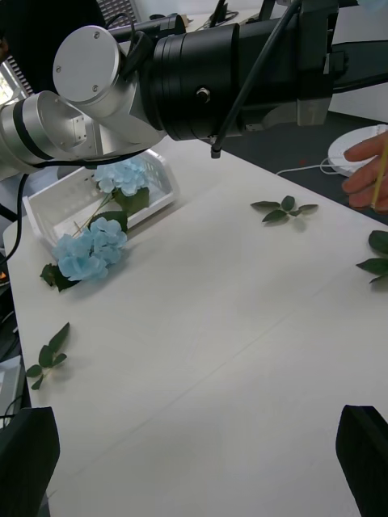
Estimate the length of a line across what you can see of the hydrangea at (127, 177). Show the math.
Actual size ≈ 11.9 cm
Opposite edges: (99, 184), (145, 174)
Size in pixels = sqrt((145 - 99)^2 + (184 - 174)^2) = 47 px
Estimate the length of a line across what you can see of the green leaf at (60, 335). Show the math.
Actual size ≈ 6.3 cm
Opposite edges: (51, 350), (69, 323)
Size in pixels = sqrt((69 - 51)^2 + (350 - 323)^2) = 32 px
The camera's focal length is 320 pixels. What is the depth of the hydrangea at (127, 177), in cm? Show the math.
Distance = focal length * actual size / size in pixels = 320 * 11.9 / 47 = 81.0 cm
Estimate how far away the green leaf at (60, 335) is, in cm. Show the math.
Distance = focal length * actual size / size in pixels = 320 * 6.3 / 32 = 63.0 cm
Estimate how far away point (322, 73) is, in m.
0.22
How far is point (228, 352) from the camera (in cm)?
52.2
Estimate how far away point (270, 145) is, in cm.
237.3
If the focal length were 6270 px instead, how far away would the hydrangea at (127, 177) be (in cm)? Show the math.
Distance = focal length * actual size / size in pixels = 6270 * 11.9 / 47 = 1587.5 cm
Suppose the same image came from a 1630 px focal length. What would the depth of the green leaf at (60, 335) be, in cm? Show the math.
Distance = focal length * actual size / size in pixels = 1630 * 6.3 / 32 = 320.9 cm
